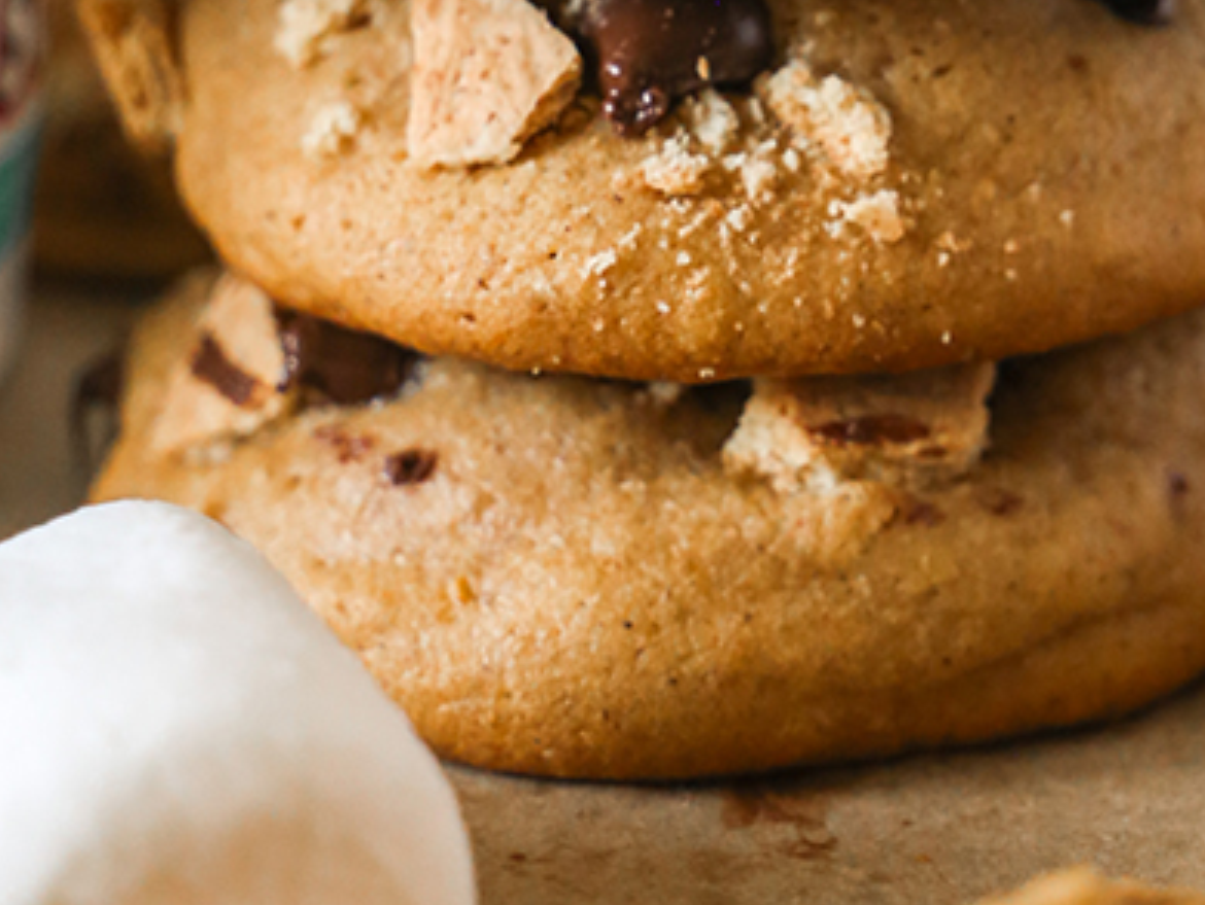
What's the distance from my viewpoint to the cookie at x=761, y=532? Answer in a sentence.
I'd say 23.4 cm.
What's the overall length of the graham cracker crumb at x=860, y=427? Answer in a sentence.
My estimate is 1.4 cm.
